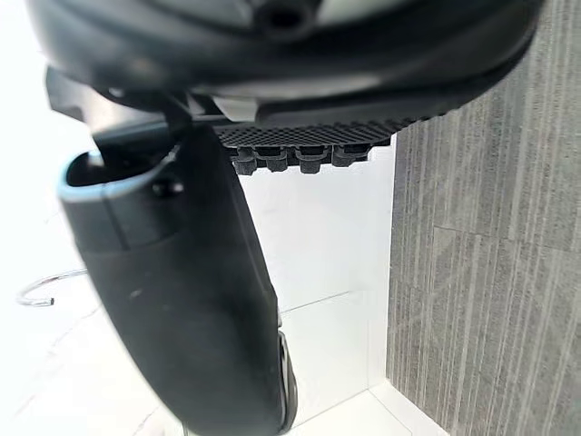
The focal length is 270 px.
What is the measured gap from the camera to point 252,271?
0.067 metres

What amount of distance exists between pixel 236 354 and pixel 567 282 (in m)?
0.739

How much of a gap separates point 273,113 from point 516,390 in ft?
2.954

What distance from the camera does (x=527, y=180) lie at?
576mm

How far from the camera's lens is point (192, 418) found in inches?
2.57

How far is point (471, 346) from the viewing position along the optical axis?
73.1 cm

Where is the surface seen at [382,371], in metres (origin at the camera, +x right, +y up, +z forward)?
(0.325, -0.560, 1.020)

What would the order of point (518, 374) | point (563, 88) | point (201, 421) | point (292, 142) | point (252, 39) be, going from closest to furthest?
point (252, 39) → point (201, 421) → point (292, 142) → point (563, 88) → point (518, 374)

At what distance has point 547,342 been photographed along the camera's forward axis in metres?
0.581

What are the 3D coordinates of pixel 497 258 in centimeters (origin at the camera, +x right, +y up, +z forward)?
(48.1, -8.7, 64.9)

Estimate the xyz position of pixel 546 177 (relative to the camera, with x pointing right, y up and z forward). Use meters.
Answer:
(0.507, 0.089, 0.548)

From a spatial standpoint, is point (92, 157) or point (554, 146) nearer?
point (92, 157)

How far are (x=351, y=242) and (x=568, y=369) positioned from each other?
54.7 cm

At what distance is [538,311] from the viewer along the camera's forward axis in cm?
58.9

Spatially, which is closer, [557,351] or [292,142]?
[292,142]

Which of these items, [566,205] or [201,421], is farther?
[566,205]

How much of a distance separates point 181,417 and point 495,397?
92.1 centimetres

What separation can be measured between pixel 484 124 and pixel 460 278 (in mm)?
390

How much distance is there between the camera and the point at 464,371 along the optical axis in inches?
29.90

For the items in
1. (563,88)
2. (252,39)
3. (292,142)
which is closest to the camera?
(252,39)

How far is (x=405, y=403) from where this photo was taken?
937 millimetres

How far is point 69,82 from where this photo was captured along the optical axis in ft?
0.170

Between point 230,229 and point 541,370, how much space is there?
84.2 cm
